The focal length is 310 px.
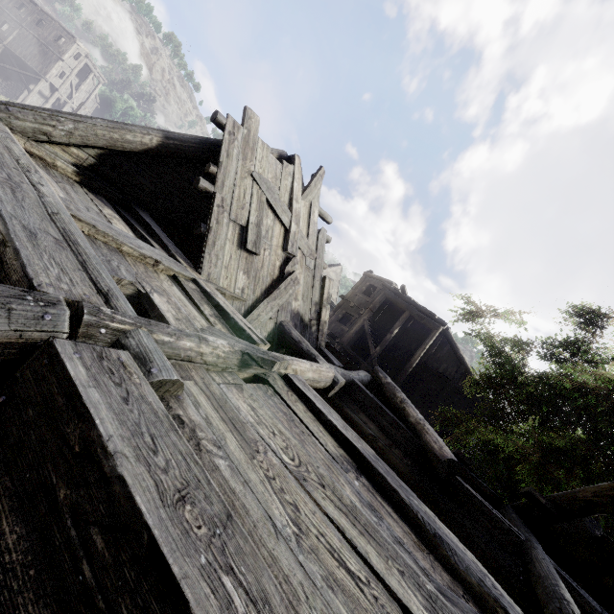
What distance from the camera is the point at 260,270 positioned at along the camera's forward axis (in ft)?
20.2

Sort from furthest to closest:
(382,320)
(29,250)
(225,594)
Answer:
(382,320)
(29,250)
(225,594)

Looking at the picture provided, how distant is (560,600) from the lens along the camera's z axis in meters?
4.11

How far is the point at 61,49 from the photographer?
34094mm

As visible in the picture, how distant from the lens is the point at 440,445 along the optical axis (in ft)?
19.8

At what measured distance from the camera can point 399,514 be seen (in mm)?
2816

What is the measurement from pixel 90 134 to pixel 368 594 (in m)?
6.30

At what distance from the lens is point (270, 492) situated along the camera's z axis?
1760 millimetres

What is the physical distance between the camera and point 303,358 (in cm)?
601

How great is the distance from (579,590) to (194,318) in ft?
24.8

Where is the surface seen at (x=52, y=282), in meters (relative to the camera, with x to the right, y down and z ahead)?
(-1.39, -0.13, 1.67)

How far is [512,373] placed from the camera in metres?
12.1

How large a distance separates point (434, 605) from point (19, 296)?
2780mm

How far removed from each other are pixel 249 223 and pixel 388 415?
16.5 ft

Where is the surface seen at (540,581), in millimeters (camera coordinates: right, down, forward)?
(3543, 4169, 4656)

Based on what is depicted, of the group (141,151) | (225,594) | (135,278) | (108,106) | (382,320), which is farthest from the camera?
(108,106)

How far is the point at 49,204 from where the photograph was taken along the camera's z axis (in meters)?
2.70

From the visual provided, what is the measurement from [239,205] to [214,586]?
5.60m

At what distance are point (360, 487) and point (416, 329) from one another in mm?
21952

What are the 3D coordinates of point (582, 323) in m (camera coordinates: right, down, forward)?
(10.24, 0.62, 11.40)

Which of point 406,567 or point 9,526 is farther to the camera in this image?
point 406,567

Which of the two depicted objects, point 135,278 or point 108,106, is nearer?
point 135,278

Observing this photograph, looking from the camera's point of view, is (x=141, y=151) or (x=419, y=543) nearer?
(x=419, y=543)
